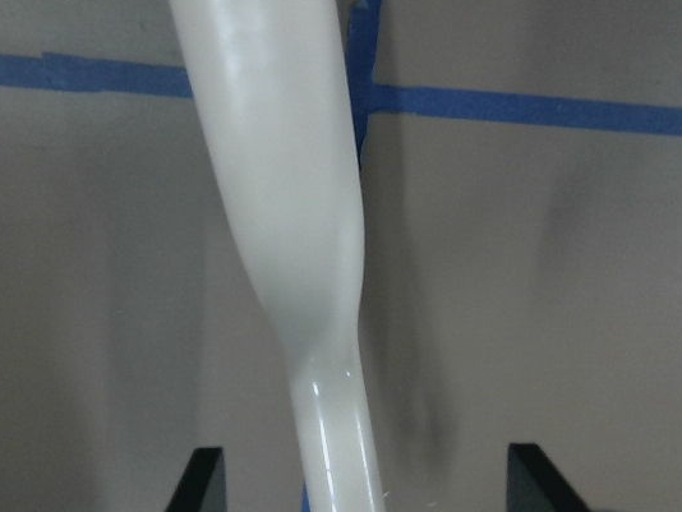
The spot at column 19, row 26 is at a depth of 7.2 in.
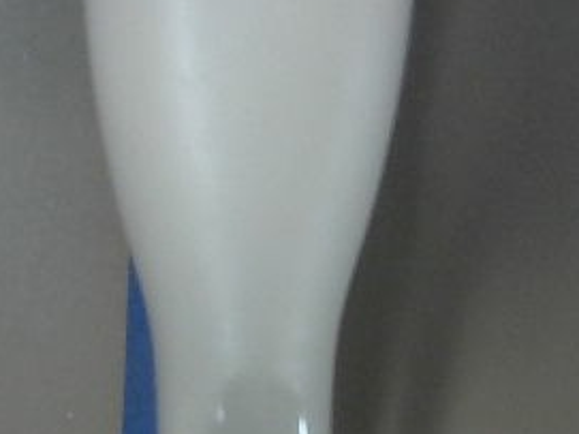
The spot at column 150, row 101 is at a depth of 4.9 in.
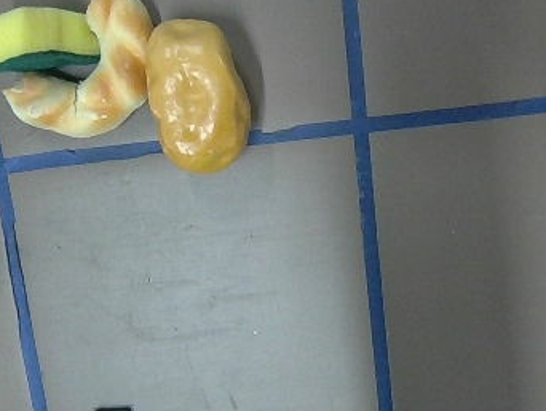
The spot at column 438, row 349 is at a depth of 19.1 in.
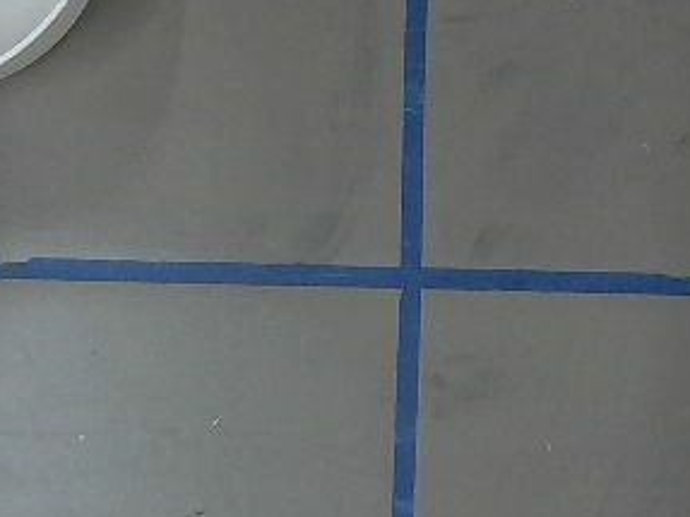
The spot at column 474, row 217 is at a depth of 20.1 in.
